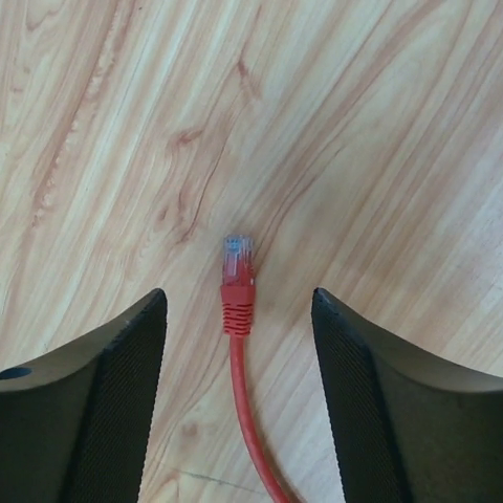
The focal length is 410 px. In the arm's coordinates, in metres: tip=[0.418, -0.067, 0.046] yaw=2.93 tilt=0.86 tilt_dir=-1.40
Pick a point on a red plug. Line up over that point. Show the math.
Red plug: at (238, 275)
Spot straight below the gripper: (268, 291)
Error right in the image: about -0.011 m
Error up in the image: about 0.008 m
Image right, in the arm's axes = (cos(yaw), sin(yaw)) = (cos(2.93), sin(2.93)) = (-0.978, 0.210)
Image up, in the arm's axes = (-sin(yaw), cos(yaw)) = (-0.210, -0.978)
Move = error right * image right + error up * image up = -0.011 * (-0.978, 0.210) + 0.008 * (-0.210, -0.978) = (0.009, -0.010) m
Goal = tip + move = (0.418, -0.067) + (0.009, -0.010) = (0.427, -0.077) m
Length of the move = sqrt(0.009^2 + (-0.010)^2) = 0.013 m
Already lined up (within 0.02 m)? 0.013 < 0.02, so yes
